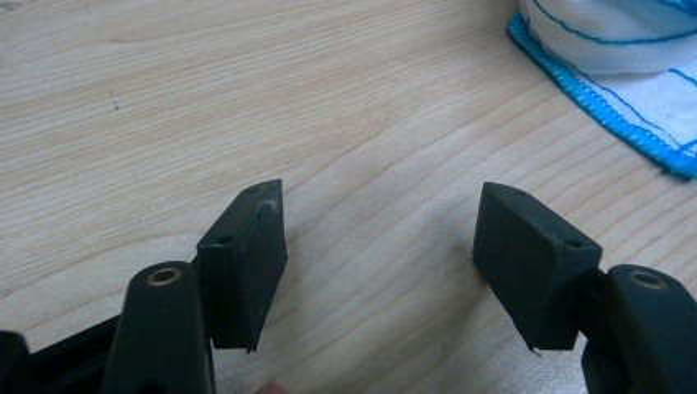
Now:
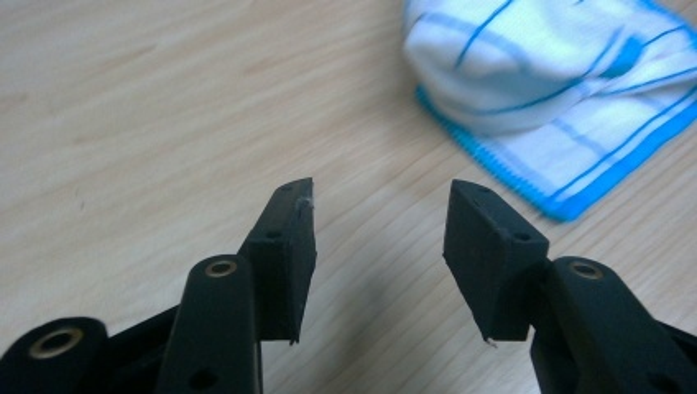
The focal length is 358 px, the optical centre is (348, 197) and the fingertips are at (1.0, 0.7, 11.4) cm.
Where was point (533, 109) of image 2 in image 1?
[666, 45]
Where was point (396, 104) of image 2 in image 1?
[486, 37]
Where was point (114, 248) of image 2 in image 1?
[150, 157]
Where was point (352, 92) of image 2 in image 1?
[435, 20]
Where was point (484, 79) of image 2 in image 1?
[614, 1]
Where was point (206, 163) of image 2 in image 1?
[262, 76]
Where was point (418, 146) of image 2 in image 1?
[512, 84]
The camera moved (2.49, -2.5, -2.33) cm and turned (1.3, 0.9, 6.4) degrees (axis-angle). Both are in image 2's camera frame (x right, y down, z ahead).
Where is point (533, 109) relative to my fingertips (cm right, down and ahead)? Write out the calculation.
Match in image 1: (666, 45)
Lens distortion: small
Corrected for the turn = (666, 45) rotated by (-1.3, -0.9, -6.4) degrees = (635, 23)
Disparity in x = 635 - 533 = 102 px
Pixels from centre = 635 - 348 = 287 px
Depth = (focal length · move right - pixels from centre · move ahead) / disparity = (358 · 2.49 - 287 · (-2.33)) / 102 = (891.42 - (-668.71)) / 102 = 1560.13 / 102 = 15.3 cm
Right of the camera = (x - centre x) · depth / focal length = (533 - 348) · 15.3 / 358 = 7.9 cm
Down from the camera = (y - centre y) · depth / focal length = (109 - 197) · 15.3 / 358 = -3.8 cm
From the fingertips = (right, down, depth) - fingertips = (7.9, -3.8, 15.3) - (1.0, 0.7, 11.4) = (6.9, -4.5, 3.9) cm
Is that point where the fingertips would close? no
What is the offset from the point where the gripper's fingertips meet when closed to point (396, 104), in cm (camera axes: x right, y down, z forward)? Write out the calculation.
Match in image 1: (486, 37)
Lens distortion: small
Corrected for the turn = (486, 37) rotated by (-1.3, -0.9, -6.4) degrees = (460, 34)
Disparity in y = 34 - 104 = -70 px
Pixels from centre = 34 - 197 = -163 px
Depth = (focal length · move down - pixels from centre · move ahead) / disparity = (358 · (-2.5) - (-163) · (-2.33)) / (-70) = (-895 - 379.79) / (-70) = -1274.79 / (-70) = 18.2 cm
Right of the camera = (x - centre x) · depth / focal length = (396 - 348) · 18.2 / 358 = 2.4 cm
Down from the camera = (y - centre y) · depth / focal length = (104 - 197) · 18.2 / 358 = -4.7 cm
From the fingertips = (right, down, depth) - fingertips = (2.4, -4.7, 18.2) - (1.0, 0.7, 11.4) = (1.4, -5.4, 6.8) cm
Is that point where the fingertips would close? no
